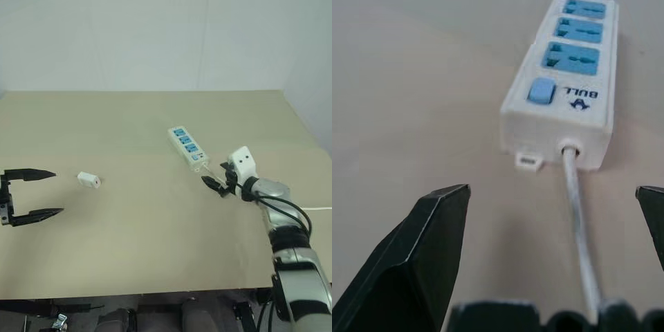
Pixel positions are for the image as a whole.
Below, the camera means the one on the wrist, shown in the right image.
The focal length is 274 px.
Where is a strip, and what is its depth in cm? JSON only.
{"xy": [567, 83], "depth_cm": 16.3}
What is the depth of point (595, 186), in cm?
16.9
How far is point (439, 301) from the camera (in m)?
0.07
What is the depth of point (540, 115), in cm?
14.8
